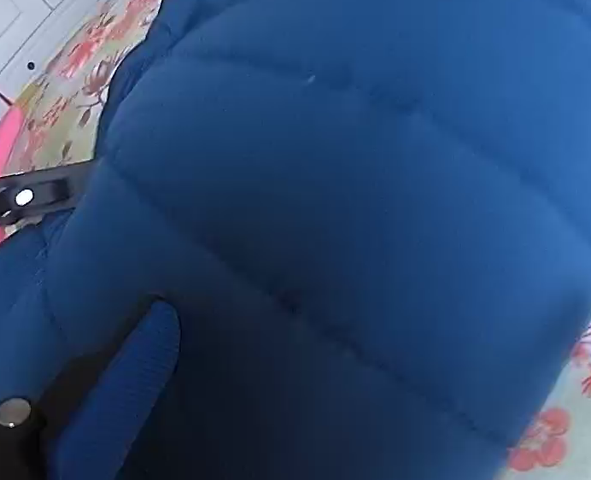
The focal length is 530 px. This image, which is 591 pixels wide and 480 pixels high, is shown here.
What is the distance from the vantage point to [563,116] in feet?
0.385

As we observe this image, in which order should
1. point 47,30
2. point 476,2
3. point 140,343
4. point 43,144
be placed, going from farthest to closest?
point 47,30
point 43,144
point 476,2
point 140,343

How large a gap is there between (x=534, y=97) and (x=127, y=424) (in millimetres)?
120

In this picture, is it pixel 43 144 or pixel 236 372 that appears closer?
pixel 236 372

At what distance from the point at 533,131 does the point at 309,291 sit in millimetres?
66

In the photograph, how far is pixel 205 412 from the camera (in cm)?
11.8

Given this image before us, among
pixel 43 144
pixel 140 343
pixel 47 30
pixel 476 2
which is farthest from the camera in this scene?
pixel 47 30

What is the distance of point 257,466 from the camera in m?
0.110

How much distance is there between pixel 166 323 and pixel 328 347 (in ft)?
0.124

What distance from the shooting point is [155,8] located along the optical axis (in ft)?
1.479

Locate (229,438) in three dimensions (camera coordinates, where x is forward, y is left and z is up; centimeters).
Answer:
(11.4, 1.6, -4.5)

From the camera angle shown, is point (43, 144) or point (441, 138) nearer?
point (441, 138)

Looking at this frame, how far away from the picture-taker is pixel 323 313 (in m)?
0.114

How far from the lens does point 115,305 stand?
0.140 m

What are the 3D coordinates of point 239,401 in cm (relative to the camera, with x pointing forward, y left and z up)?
(11.6, 1.4, -3.7)

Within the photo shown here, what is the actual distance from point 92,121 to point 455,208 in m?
0.379

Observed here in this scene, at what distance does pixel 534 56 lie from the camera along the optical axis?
120 mm

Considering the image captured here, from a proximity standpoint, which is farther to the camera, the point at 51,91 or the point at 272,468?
the point at 51,91

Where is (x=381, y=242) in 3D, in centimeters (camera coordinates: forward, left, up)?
(11.4, -1.9, -0.1)

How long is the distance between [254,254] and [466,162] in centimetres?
5.4

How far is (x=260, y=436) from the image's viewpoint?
0.112m

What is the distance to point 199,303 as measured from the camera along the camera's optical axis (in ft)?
0.416

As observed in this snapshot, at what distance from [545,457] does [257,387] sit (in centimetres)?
8.9
